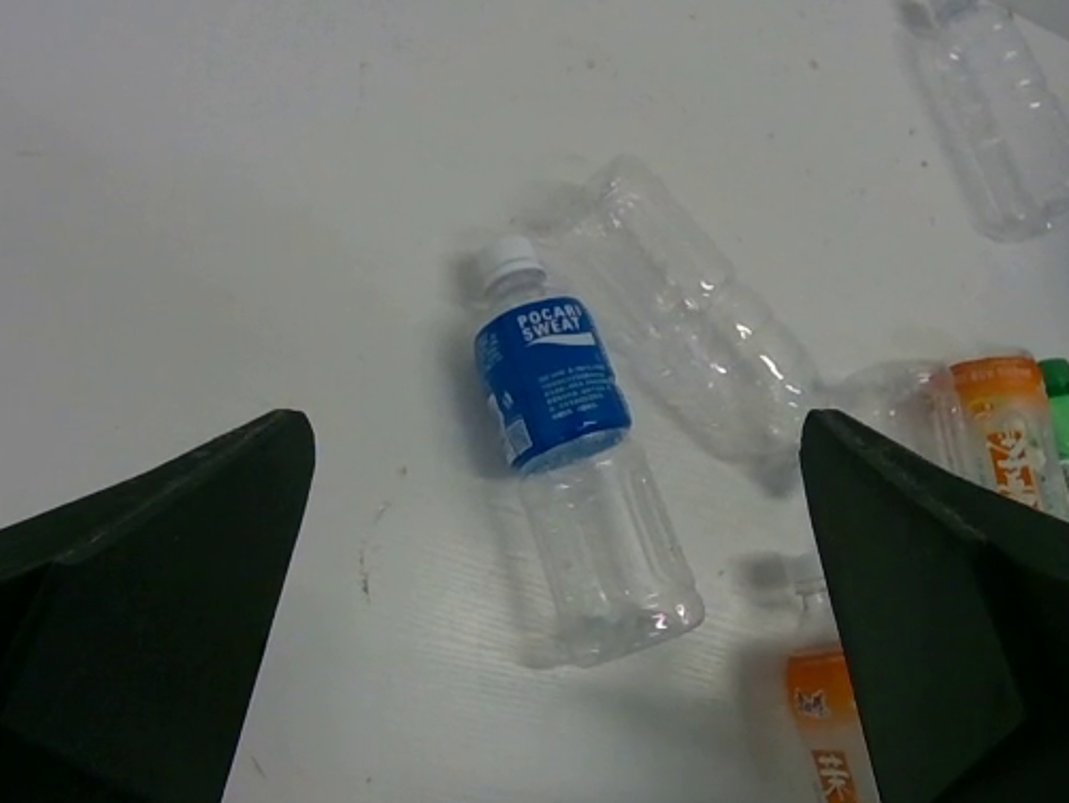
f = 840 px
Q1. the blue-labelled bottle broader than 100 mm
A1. no

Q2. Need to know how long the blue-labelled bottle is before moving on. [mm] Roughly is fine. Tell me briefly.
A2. The estimated length of the blue-labelled bottle is 211 mm.

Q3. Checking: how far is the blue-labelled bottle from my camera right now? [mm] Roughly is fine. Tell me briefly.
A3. The depth of the blue-labelled bottle is 414 mm.

